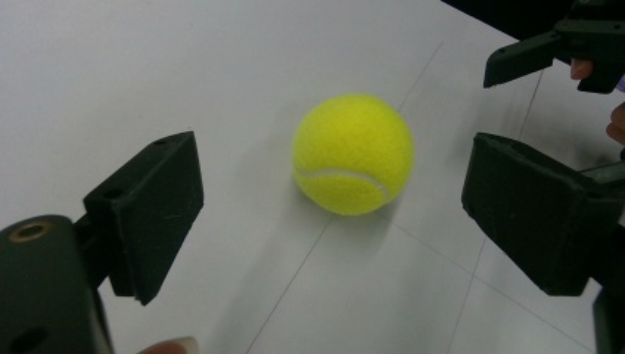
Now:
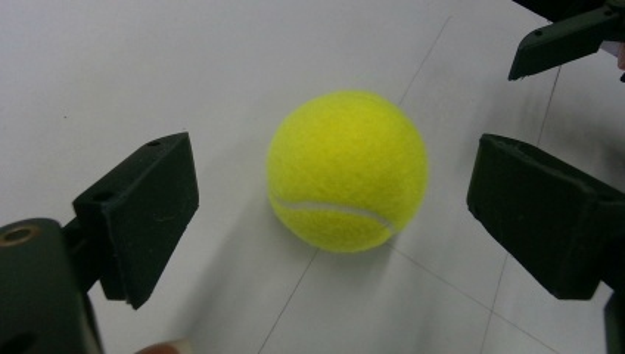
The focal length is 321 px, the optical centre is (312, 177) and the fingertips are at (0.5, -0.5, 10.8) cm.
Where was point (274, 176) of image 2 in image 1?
[298, 153]
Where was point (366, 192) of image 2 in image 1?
[365, 161]
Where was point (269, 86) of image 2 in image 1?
[291, 96]
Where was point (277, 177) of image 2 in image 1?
[300, 154]
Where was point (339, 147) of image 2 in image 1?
[346, 129]
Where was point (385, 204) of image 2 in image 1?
[379, 170]
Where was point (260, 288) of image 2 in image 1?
[284, 246]
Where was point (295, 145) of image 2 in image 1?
[314, 129]
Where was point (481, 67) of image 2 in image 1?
[468, 82]
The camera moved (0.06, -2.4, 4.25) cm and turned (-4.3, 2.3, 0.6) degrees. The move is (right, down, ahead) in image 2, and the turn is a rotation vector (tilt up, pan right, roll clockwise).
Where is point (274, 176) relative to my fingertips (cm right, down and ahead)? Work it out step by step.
Match in image 1: (298, 153)
Lens distortion: small
With the camera's turn undone = (298, 153) rotated by (4.3, -2.3, -0.6) degrees = (284, 129)
Shift in y = 129 - 176 = -47 px
Pixels from centre = 129 - 177 = -48 px
Depth = (focal length × move down - pixels from centre × move ahead) / shift = (321 × (-2.4) - (-48) × 4.25) / (-47) = (-770.4 - (-204)) / (-47) = -566.4 / (-47) = 12.1 cm
Right of the camera = (x - centre x) × depth / focal length = (274 - 312) × 12.1 / 321 = -1.4 cm
Down from the camera = (y - centre y) × depth / focal length = (176 - 177) × 12.1 / 321 = 0.0 cm
From the fingertips = (right, down, depth) - fingertips = (-1.4, 0.0, 12.1) - (0.5, -0.5, 10.8) = (-1.9, 0.5, 1.3) cm
Would closing now pinch that exact spot? maybe
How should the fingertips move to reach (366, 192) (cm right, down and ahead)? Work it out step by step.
Match in image 1: (365, 161)
Lens distortion: small
With the camera's turn undone = (365, 161) rotated by (4.3, -2.3, -0.6) degrees = (352, 136)
Shift in y = 136 - 192 = -56 px
Pixels from centre = 136 - 177 = -41 px
Depth = (focal length × move down - pixels from centre × move ahead) / shift = (321 × (-2.4) - (-41) × 4.25) / (-56) = (-770.4 - (-174.25)) / (-56) = -596.15 / (-56) = 10.6 cm
Right of the camera = (x - centre x) × depth / focal length = (366 - 312) × 10.6 / 321 = 1.8 cm
Down from the camera = (y - centre y) × depth / focal length = (192 - 177) × 10.6 / 321 = 0.5 cm
From the fingertips = (right, down, depth) - fingertips = (1.8, 0.5, 10.6) - (0.5, -0.5, 10.8) = (1.3, 1.0, -0.2) cm
Would closing now pinch that exact spot? yes
